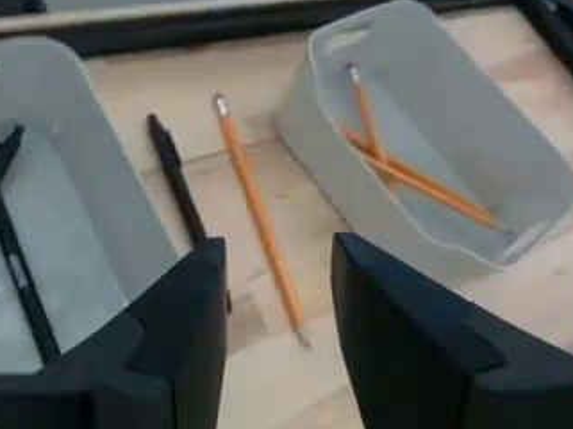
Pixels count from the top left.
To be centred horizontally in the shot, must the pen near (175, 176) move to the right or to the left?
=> Right
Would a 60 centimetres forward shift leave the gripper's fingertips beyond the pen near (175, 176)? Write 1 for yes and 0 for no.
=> 1
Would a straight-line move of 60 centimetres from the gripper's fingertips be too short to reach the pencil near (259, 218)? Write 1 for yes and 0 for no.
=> 0
